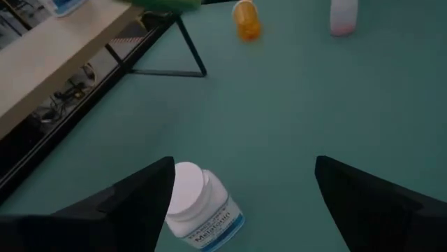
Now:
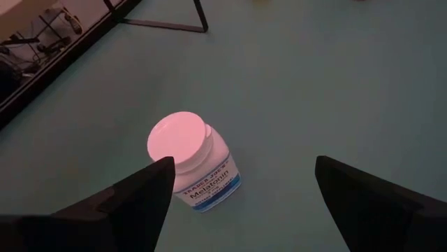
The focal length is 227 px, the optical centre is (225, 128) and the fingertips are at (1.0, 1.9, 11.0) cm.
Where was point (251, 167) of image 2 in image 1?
[253, 203]
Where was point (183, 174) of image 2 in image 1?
[185, 221]
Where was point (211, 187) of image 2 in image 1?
[215, 229]
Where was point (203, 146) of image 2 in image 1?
[202, 194]
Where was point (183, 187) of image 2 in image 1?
[187, 232]
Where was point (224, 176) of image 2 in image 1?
[226, 217]
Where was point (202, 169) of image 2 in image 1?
[203, 214]
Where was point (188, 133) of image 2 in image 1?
[188, 183]
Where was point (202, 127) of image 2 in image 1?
[201, 177]
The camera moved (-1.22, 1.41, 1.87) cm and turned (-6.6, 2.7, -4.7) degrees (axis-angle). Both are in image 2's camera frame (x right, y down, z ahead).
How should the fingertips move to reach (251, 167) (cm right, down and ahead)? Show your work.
Same point in image 1: (253, 203)
Lens distortion: small
Corrected for the turn = (253, 203) rotated by (6.6, -2.7, 4.7) degrees = (237, 176)
Parallax in x = 237 - 251 = -14 px
Pixels from centre = 237 - 225 = 12 px
Depth = (focal length · move right - pixels from centre · move ahead) / parallax = (227 · (-1.22) - 12 · 1.87) / (-14) = (-276.94 - 22.44) / (-14) = -299.38 / (-14) = 21.4 cm
Right of the camera = (x - centre x) · depth / focal length = (251 - 225) · 21.4 / 227 = 2.5 cm
Down from the camera = (y - centre y) · depth / focal length = (167 - 128) · 21.4 / 227 = 3.7 cm
From the fingertips = (right, down, depth) - fingertips = (2.5, 3.7, 21.4) - (1.0, 1.9, 11.0) = (1.5, 1.8, 10.4) cm
Between the fingers? no
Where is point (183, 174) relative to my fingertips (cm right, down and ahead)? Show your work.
Same point in image 1: (185, 221)
Lens distortion: small
Corrected for the turn = (185, 221) rotated by (6.6, -2.7, 4.7) degrees = (169, 189)
Parallax in y = 189 - 174 = 15 px
Pixels from centre = 189 - 128 = 61 px
Depth = (focal length · move down - pixels from centre · move ahead) / parallax = (227 · 1.41 - 61 · 1.87) / 15 = (320.07 - 114.07) / 15 = 206 / 15 = 13.7 cm
Right of the camera = (x - centre x) · depth / focal length = (183 - 225) · 13.7 / 227 = -2.5 cm
Down from the camera = (y - centre y) · depth / focal length = (174 - 128) · 13.7 / 227 = 2.8 cm
From the fingertips = (right, down, depth) - fingertips = (-2.5, 2.8, 13.7) - (1.0, 1.9, 11.0) = (-3.5, 0.9, 2.7) cm
Between the fingers? no
